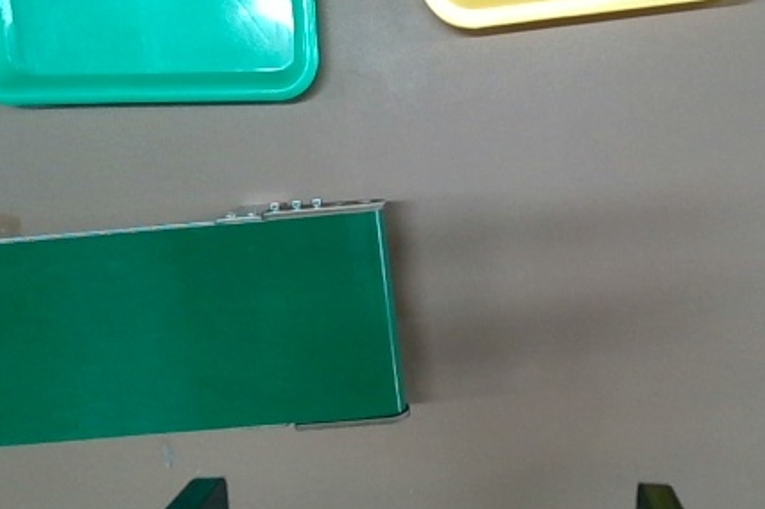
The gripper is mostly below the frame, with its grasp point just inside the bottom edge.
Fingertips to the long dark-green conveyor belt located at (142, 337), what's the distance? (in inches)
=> 15.5 inches
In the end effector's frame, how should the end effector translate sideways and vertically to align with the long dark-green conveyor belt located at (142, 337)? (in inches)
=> 8.9 inches left, then 1.6 inches down
